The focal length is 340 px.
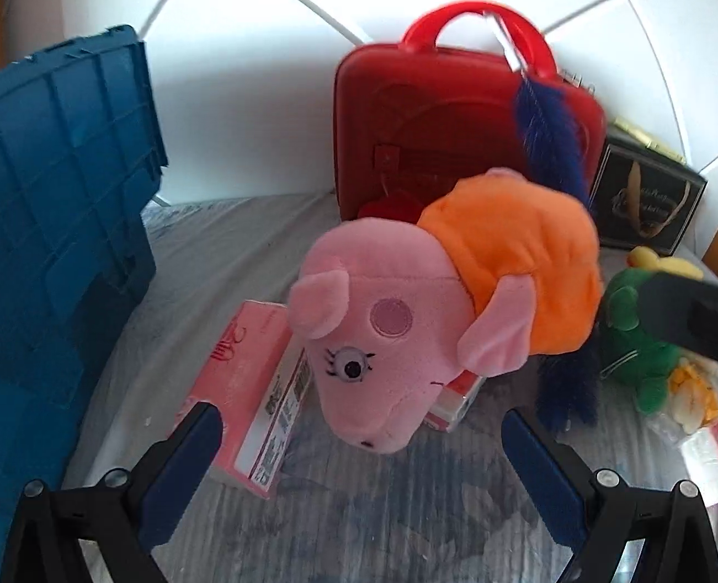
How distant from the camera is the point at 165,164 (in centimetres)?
31.9

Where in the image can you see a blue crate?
[22,267]

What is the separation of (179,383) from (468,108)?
0.362m

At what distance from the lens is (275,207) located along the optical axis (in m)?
0.485

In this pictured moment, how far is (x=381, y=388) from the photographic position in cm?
13.7

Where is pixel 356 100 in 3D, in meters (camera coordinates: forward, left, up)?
(0.285, 0.003, 0.182)

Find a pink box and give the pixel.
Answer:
[244, 405]

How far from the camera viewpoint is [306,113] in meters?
0.434

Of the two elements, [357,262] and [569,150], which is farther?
[569,150]

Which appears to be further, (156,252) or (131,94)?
(156,252)

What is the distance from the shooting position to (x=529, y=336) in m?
0.144

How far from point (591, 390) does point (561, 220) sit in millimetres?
173

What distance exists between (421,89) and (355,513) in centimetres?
35.0

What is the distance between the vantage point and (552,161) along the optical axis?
9.30 inches

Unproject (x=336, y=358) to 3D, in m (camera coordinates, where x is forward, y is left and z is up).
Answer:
(0.142, 0.009, -0.029)

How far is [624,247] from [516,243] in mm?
441

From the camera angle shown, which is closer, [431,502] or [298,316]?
[298,316]

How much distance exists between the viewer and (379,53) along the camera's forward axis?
0.264 m

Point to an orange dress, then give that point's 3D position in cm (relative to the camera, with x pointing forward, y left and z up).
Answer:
(525, 244), at (15.3, -8.2, 2.4)

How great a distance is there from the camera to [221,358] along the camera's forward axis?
0.194 metres
